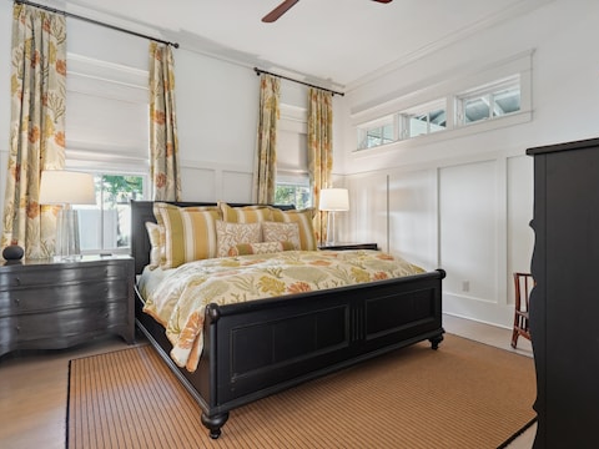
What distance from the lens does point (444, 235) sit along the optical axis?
13.5 feet

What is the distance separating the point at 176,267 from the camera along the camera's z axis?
9.73ft

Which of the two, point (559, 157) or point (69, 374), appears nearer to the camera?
point (559, 157)

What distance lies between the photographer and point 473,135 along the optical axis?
3.84 m

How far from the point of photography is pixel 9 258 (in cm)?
268

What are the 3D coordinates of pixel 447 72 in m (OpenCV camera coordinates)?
(1.72, -1.76, 4.07)

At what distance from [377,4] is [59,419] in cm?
404

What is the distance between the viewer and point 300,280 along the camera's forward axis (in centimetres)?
225

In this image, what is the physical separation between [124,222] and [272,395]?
259cm

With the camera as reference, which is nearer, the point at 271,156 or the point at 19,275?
the point at 19,275

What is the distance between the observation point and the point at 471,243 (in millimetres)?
3871

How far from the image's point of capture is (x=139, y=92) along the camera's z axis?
3743 millimetres

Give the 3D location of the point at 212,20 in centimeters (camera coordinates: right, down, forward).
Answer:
(-90, -212, 362)

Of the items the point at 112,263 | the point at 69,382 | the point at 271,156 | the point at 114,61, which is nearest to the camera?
the point at 69,382

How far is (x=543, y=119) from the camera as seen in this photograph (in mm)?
3302

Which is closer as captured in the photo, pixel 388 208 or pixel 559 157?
pixel 559 157

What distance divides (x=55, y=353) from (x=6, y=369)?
1.15 ft

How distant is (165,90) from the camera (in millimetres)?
3808

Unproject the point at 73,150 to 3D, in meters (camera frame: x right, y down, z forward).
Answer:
(-2.21, -0.73, 3.40)

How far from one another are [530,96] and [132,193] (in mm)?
4186

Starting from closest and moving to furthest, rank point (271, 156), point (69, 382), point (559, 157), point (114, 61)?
point (559, 157), point (69, 382), point (114, 61), point (271, 156)

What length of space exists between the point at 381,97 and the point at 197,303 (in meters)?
4.05

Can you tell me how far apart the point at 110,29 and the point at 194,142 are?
1.36m
